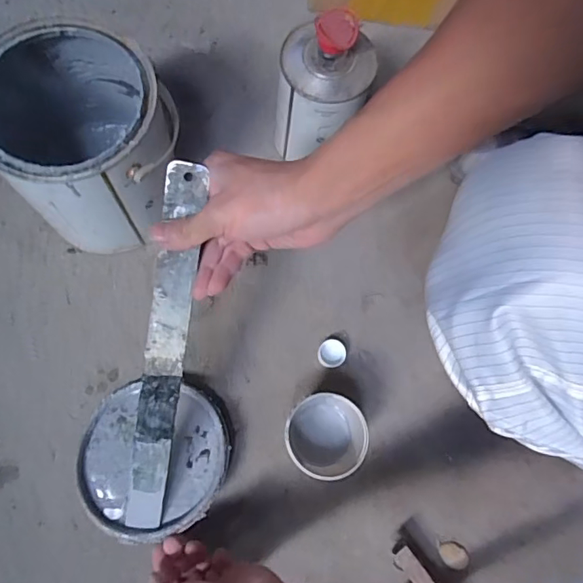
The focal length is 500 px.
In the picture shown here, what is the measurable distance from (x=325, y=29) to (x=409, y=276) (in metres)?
0.293

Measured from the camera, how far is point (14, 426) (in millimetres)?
533

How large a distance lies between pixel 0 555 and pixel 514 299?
21.19 inches

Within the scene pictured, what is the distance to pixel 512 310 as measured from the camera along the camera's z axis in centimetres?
22.8

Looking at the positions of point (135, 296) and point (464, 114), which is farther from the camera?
point (135, 296)

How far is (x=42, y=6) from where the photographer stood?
0.665 meters

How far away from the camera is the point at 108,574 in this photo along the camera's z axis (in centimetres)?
50.2

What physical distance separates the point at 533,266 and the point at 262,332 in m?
0.378

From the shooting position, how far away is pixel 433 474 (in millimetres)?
549

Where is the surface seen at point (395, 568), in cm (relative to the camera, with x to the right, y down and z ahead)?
(10.5, 27.9, 52.2)

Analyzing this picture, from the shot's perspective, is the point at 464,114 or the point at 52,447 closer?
the point at 464,114

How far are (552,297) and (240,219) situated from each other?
0.191 meters

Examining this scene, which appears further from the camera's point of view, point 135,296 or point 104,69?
point 135,296

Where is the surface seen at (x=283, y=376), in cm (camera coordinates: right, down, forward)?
(-0.9, 9.5, 56.6)

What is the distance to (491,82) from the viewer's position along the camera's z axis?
0.906 feet

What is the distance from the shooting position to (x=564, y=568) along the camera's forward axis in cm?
54.3

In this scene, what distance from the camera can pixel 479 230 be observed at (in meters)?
0.248

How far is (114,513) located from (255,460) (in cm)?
14.7

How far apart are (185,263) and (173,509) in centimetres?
25.5

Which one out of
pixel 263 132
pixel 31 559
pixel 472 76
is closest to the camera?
pixel 472 76

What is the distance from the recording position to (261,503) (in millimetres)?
526

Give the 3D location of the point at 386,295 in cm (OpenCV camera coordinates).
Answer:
(11.3, 0.4, 60.5)

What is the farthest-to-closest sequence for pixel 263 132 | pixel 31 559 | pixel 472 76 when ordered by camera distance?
pixel 263 132
pixel 31 559
pixel 472 76
